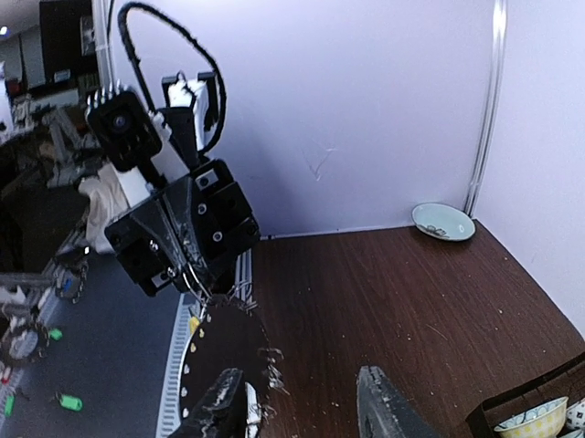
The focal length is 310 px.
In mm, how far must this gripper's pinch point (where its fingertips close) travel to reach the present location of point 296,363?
447

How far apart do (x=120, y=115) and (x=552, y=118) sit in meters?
0.82

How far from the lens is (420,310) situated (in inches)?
23.01

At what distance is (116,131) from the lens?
0.522 feet

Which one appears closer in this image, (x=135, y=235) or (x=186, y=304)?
(x=135, y=235)

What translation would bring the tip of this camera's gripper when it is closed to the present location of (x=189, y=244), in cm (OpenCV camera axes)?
(-5.3, -4.1, 5.0)

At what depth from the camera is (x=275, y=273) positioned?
27.37 inches

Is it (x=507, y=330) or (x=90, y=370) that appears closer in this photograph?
(x=90, y=370)

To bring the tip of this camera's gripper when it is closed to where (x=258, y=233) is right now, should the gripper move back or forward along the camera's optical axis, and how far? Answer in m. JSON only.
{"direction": "forward", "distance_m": 0.130}

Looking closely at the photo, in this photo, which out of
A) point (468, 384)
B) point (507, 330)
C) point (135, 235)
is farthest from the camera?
point (507, 330)

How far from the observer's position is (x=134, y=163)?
0.573ft

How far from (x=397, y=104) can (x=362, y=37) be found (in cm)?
19.6

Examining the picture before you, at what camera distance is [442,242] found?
2.555ft

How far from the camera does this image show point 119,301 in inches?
23.57

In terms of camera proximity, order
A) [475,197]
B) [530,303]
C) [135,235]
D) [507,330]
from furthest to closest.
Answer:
1. [475,197]
2. [530,303]
3. [507,330]
4. [135,235]

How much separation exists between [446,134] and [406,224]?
308mm

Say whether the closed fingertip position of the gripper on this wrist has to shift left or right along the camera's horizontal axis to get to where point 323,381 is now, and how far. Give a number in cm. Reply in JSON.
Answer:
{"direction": "right", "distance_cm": 4.2}

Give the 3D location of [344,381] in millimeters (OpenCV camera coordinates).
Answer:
(78, 273, 459)

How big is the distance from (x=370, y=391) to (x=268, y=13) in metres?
0.72

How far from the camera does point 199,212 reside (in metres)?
0.19

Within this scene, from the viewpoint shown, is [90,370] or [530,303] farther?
[530,303]

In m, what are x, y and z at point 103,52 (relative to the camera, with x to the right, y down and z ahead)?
(-0.445, -0.379, 0.552)

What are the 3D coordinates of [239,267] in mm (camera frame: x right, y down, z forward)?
(-133, 121, 713)

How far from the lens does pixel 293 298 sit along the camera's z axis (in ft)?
2.06

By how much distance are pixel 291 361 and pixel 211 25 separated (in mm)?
707

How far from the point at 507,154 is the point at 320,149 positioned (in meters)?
0.53

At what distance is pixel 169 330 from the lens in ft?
1.78
